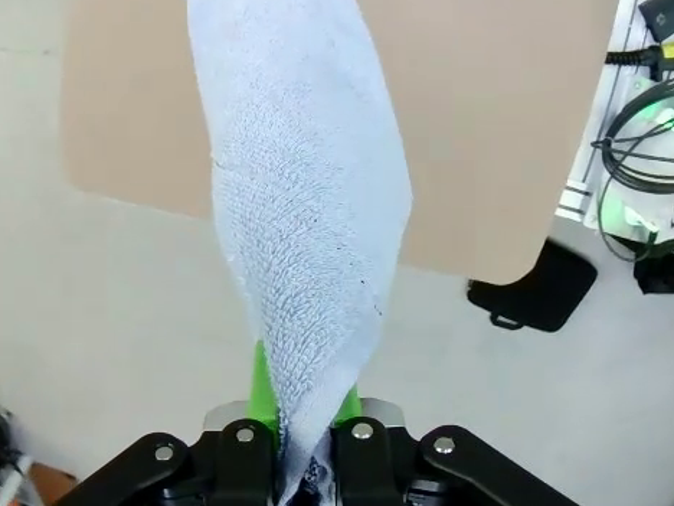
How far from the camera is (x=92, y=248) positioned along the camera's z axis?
5.292 feet

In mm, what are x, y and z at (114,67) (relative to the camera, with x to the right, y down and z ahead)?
(-244, -206, 517)

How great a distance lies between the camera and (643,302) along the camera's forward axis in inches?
65.37

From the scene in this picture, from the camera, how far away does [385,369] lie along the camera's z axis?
5.992 ft

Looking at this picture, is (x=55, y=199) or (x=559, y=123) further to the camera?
(x=55, y=199)

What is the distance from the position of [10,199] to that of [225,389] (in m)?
1.037

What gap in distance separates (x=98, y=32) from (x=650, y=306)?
1.883 meters

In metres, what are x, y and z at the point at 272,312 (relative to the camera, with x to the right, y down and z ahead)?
(-0.016, 0.015, 0.132)

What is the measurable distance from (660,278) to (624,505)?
4.793 feet

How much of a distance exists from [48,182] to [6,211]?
0.770 feet

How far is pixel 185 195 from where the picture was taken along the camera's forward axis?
586 mm

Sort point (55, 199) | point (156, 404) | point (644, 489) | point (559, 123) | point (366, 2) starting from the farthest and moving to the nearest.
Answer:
1. point (644, 489)
2. point (156, 404)
3. point (55, 199)
4. point (559, 123)
5. point (366, 2)

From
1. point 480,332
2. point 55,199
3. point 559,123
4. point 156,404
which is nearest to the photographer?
point 559,123

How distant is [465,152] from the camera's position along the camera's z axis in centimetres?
55.3

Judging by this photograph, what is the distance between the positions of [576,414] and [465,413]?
480 mm

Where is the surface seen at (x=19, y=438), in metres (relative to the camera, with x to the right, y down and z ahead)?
(-1.526, 0.929, 2.107)

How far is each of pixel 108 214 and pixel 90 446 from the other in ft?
3.932

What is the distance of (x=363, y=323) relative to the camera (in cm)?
13.4

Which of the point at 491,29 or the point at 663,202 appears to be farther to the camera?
the point at 663,202

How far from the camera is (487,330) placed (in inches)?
68.26

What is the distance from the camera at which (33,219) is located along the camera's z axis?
157.5 centimetres

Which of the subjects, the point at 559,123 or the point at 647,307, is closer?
the point at 559,123

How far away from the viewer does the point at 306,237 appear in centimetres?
13.6
